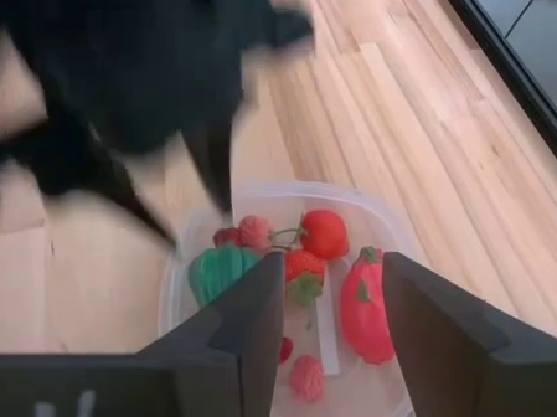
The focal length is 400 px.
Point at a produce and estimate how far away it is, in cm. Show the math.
Pixel: (222, 263)
Edges: (191, 290), (242, 248)
Apparent span = sqrt((242 - 191)^2 + (290 - 248)^2) = 66 px
Real span: about 4.3 cm
Distance from the camera = focal length * real span / apparent span = 400 * 4.3 / 66 = 26.1 cm
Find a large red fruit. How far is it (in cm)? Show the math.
Pixel: (324, 235)
Edges: (324, 210), (324, 258)
Apparent span = 258 - 210 = 48 px
Real span: about 3.7 cm
Distance from the camera = focal length * real span / apparent span = 400 * 3.7 / 48 = 30.8 cm
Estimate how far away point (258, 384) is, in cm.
7.1
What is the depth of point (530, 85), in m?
0.448
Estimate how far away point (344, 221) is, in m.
0.310
